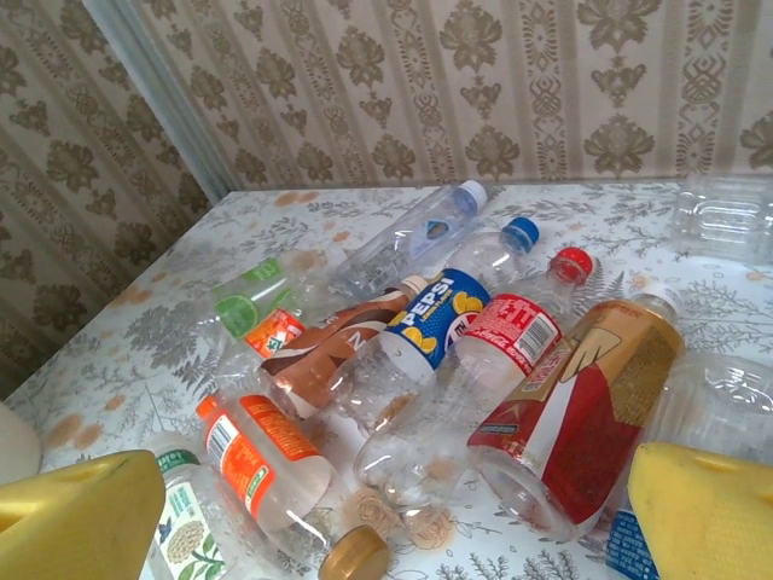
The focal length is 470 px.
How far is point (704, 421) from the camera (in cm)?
22.1
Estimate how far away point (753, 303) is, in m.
0.340
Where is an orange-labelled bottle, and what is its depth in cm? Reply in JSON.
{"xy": [248, 453], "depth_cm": 30.6}
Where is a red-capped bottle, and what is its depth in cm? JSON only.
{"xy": [513, 332], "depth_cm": 31.3}
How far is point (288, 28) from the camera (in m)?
0.582
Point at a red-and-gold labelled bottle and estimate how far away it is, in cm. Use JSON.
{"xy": [592, 399], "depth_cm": 25.1}
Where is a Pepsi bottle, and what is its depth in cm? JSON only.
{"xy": [441, 317], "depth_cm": 35.0}
